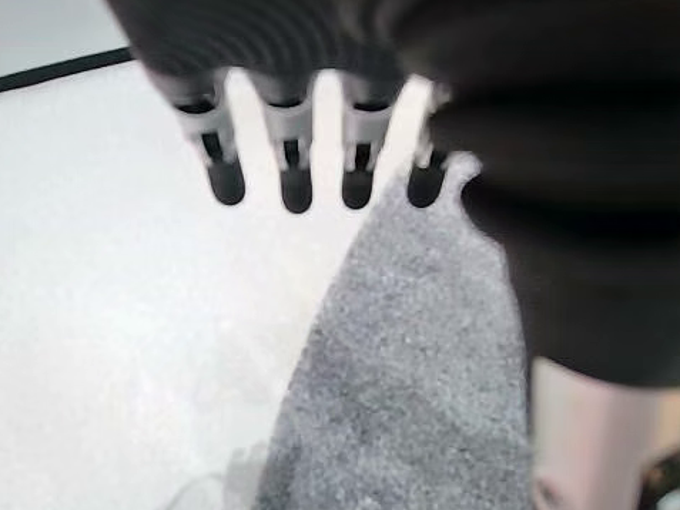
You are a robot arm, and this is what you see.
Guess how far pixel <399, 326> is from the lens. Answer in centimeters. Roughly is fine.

65 cm, roughly.

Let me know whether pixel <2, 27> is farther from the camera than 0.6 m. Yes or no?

Yes

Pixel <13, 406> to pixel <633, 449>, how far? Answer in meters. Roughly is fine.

0.72 m

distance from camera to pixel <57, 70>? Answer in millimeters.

984 mm from the camera.

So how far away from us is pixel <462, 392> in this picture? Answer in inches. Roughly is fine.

Its depth is about 23 in.

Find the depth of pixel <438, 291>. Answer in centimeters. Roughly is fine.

Pixel <438, 291> sits about 69 cm away.

